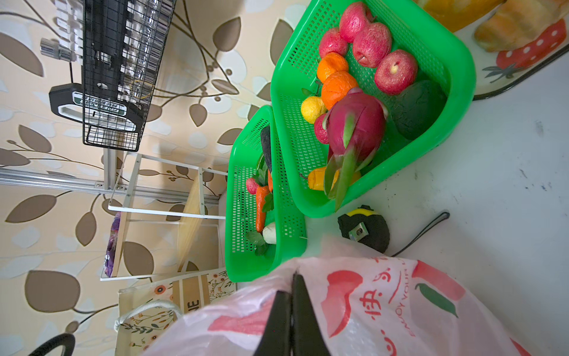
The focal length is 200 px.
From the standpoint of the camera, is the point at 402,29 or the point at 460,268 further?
the point at 402,29

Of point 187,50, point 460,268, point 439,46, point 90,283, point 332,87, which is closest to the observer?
point 439,46

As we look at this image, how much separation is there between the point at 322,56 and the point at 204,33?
0.270 m

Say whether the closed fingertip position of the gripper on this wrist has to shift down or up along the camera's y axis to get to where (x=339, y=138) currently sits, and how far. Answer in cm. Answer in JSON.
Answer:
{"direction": "up", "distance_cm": 9.5}

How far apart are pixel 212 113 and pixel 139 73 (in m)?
0.285

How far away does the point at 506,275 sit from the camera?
0.196 metres

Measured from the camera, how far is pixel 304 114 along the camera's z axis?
1.401 ft

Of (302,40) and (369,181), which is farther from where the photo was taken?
(302,40)

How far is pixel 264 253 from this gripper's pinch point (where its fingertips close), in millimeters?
490

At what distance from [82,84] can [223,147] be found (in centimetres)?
42.7

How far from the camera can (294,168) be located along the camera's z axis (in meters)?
0.360

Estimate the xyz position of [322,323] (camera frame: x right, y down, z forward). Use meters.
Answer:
(0.018, 0.083, 0.117)

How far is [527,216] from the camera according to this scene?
0.629ft

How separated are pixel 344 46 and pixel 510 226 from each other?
363 millimetres

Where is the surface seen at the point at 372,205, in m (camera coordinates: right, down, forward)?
(0.130, 0.048, 0.322)

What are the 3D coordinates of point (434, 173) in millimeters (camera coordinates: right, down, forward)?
(186, 0, 261)

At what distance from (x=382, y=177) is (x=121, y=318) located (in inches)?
25.74

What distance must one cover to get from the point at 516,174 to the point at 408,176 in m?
0.104

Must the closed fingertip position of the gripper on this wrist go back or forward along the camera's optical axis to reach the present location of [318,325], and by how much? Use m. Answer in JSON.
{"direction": "back", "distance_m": 0.030}

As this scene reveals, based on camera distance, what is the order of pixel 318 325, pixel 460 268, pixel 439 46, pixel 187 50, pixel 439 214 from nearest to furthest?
1. pixel 318 325
2. pixel 439 46
3. pixel 460 268
4. pixel 439 214
5. pixel 187 50

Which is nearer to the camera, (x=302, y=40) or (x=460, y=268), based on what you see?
(x=460, y=268)

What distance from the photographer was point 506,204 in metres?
0.204

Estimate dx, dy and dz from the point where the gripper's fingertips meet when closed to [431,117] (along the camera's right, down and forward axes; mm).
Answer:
(155, -107, 125)

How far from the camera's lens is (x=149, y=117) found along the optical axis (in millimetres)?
584

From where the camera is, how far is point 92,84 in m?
0.333

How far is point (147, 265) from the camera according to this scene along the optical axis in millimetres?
750

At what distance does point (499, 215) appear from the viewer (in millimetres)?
207
